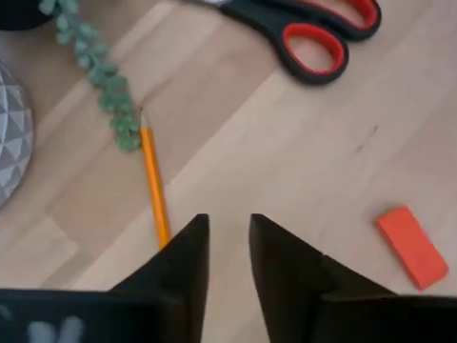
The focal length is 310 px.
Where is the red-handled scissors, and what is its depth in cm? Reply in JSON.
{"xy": [286, 19], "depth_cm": 20.0}
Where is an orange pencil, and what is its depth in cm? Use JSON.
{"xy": [154, 181], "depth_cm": 19.6}
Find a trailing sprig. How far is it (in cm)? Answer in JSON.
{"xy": [76, 32], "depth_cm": 18.3}
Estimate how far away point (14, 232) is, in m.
0.200
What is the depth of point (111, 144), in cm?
20.4
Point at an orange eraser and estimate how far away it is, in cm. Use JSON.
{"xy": [425, 265], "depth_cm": 18.1}
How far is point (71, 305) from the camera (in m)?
0.035
